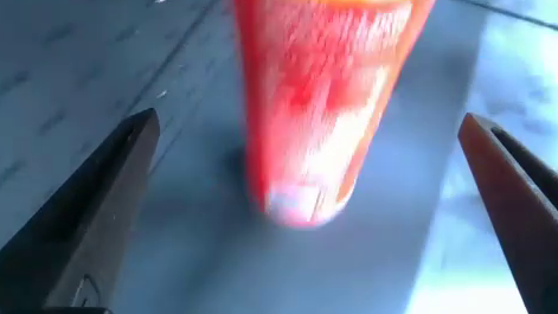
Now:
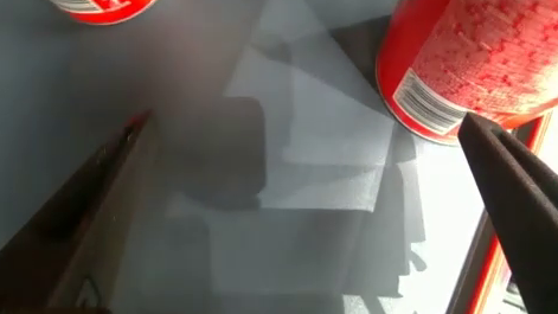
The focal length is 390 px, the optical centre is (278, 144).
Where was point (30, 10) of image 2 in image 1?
[234, 201]
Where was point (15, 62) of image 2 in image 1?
[224, 249]
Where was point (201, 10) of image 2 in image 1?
[385, 211]
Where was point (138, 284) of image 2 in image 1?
out of view
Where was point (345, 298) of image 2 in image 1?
out of view
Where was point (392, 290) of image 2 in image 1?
out of view
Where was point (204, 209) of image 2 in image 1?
out of view
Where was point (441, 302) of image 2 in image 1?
out of view
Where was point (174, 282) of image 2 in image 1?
out of view
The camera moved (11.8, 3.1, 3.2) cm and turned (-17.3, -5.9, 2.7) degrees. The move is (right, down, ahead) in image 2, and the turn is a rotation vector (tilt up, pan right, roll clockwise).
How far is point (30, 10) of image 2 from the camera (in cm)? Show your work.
Match in image 1: (234, 201)
Lens distortion: small
With the camera's turn undone = (234, 201) rotated by (17.3, 5.9, -2.7) degrees = (275, 83)
Shift in x = 275 − 30 = 245 px
Pixels from centre = 275 − 278 = -3 px
Depth = (focal length × move right − pixels from centre × move ahead) ÷ shift = (390 × 11.8 − (-3) × 3.2) ÷ 245 = (4602 − (-9.6)) ÷ 245 = 4611.6 ÷ 245 = 18.8 cm
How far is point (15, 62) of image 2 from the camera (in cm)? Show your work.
Match in image 1: (224, 249)
Lens distortion: small
With the camera's turn undone = (224, 249) rotated by (17.3, 5.9, -2.7) degrees = (268, 130)
Shift in x = 268 − 15 = 253 px
Pixels from centre = 268 − 278 = -10 px
Depth = (focal length × move right − pixels from centre × move ahead) ÷ shift = (390 × 11.8 − (-10) × 3.2) ÷ 253 = (4602 − (-32)) ÷ 253 = 4634 ÷ 253 = 18.3 cm
